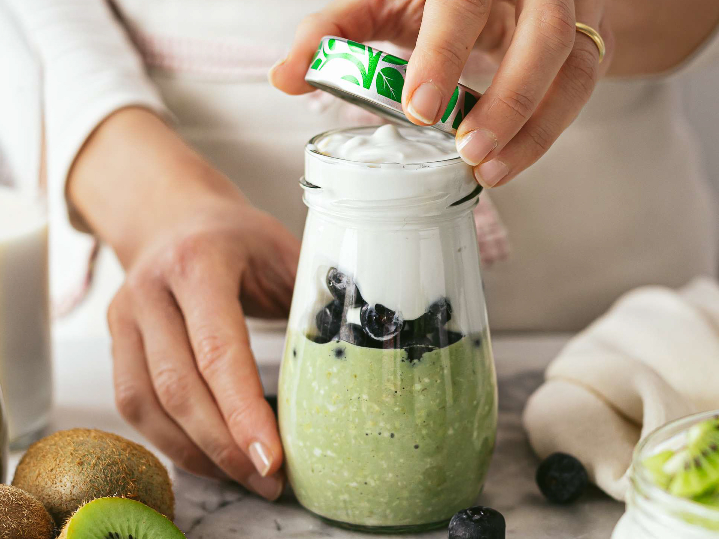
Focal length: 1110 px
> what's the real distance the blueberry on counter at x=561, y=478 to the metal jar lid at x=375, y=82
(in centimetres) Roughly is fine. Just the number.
17
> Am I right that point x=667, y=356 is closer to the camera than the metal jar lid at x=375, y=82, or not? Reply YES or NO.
NO
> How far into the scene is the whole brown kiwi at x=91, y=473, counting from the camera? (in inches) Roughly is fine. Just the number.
15
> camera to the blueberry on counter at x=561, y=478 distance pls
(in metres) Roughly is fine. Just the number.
0.43
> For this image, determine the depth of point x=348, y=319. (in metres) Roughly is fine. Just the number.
0.40
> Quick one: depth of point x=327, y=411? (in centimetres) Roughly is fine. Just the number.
41
